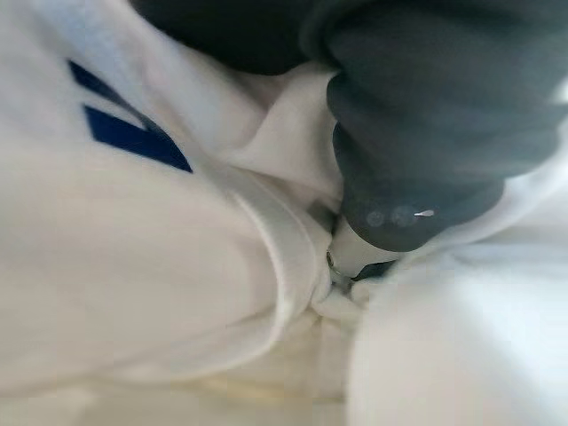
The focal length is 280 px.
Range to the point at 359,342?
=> 0.090 m
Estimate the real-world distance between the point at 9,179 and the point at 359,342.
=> 0.106 m
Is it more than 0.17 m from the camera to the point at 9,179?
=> no
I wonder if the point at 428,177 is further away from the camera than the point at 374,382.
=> no
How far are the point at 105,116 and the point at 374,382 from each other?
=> 0.108 m
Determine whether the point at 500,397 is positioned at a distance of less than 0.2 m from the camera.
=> yes
